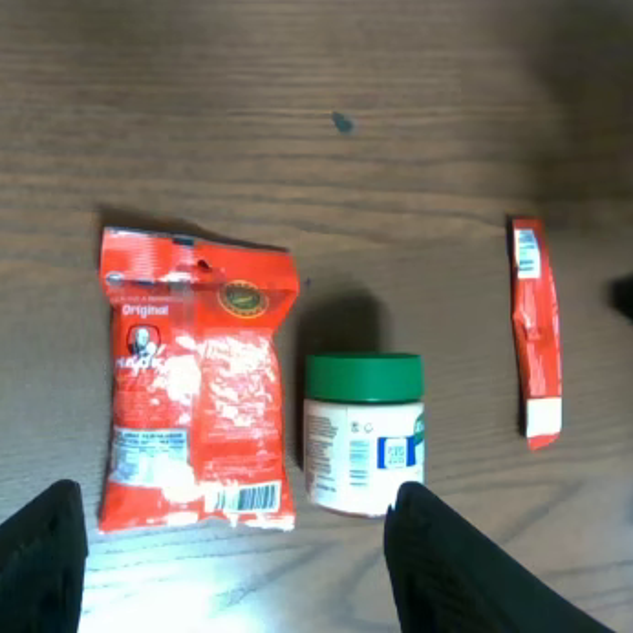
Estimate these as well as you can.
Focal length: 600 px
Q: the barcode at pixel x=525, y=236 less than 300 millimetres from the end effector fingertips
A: No.
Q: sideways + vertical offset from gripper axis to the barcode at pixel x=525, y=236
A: The sideways and vertical offset from the gripper's axis to the barcode at pixel x=525, y=236 is 20.4 centimetres to the right and 6.7 centimetres down.
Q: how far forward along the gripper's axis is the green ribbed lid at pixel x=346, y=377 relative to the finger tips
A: 19.7 centimetres or so.
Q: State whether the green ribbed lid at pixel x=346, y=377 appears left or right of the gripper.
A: Right, no doubt.
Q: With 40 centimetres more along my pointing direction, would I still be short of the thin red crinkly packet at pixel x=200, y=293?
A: No.
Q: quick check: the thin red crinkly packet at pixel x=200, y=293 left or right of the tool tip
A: Going by the photo, left.
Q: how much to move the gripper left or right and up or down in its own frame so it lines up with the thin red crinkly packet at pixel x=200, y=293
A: You'd move 1.7 centimetres to the left and 6.7 centimetres down.
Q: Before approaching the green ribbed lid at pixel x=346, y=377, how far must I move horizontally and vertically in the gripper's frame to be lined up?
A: Aligning the claw with the green ribbed lid at pixel x=346, y=377 in the gripper frame takes 6.2 centimetres to the right and 10.2 centimetres down.
